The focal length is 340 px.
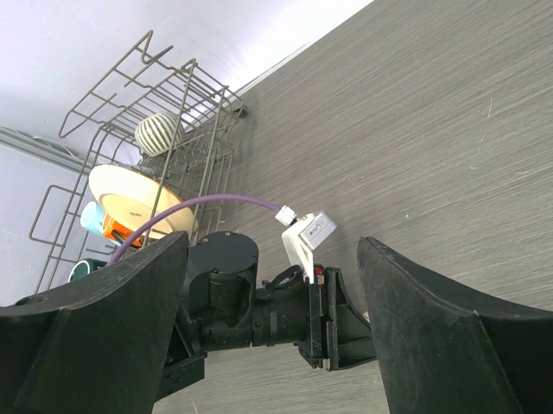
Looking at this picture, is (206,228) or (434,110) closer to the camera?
(434,110)

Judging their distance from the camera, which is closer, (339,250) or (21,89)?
(339,250)

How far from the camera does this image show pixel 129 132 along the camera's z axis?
848mm

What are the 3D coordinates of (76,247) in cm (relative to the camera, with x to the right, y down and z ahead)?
(-49.2, 9.9, 82.0)

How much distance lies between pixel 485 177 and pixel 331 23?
0.440 metres

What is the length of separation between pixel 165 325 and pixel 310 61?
0.624 meters

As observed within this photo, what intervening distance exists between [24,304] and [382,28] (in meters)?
0.630

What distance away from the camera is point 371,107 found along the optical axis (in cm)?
52.3

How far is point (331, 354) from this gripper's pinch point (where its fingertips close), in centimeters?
22.1

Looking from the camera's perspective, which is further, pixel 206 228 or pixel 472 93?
pixel 206 228

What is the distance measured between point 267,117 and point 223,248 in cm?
43.8

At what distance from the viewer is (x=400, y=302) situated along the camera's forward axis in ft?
0.325

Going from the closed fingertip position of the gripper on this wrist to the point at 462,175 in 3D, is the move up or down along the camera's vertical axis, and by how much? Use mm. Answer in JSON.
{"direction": "up", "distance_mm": 56}

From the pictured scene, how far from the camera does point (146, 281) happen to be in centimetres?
10.5

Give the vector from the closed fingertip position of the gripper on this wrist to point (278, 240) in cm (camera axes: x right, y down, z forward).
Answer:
(0.4, 3.7, 40.0)

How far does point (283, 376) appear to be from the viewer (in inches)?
18.23

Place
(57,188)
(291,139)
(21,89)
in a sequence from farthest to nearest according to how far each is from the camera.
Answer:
(57,188), (21,89), (291,139)

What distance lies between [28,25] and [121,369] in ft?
2.519

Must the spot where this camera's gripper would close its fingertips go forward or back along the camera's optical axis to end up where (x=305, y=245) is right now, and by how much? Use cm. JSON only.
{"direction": "forward", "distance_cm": 18.5}

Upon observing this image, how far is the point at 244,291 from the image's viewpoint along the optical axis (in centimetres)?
28.8

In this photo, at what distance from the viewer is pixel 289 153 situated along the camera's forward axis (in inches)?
23.61

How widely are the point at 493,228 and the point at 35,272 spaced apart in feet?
2.948

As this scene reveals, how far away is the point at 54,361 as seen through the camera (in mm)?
63

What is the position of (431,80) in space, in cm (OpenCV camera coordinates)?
(21.8, -17.9, 47.5)

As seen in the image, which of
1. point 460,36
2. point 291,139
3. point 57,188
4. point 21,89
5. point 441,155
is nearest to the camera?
point 441,155

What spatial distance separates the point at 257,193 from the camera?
0.614m

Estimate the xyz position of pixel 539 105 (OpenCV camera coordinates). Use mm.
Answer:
(297, -115, 380)
